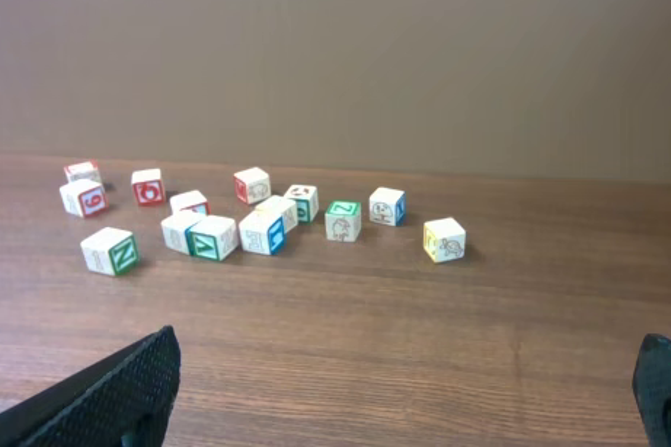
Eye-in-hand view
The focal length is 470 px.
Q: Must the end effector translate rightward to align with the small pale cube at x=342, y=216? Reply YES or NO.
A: NO
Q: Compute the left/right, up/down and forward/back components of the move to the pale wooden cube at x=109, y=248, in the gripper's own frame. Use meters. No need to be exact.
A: 0.26 meters left, then 0.15 meters down, then 0.27 meters forward
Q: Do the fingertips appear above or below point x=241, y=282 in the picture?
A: below
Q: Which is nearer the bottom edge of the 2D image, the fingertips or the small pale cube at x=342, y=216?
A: the fingertips
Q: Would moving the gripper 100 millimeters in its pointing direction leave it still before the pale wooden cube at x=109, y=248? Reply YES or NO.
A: YES
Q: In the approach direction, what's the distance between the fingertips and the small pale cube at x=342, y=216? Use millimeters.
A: 343 millimeters
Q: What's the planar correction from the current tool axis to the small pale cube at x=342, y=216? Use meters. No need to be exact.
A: 0.07 meters left, then 0.15 meters down
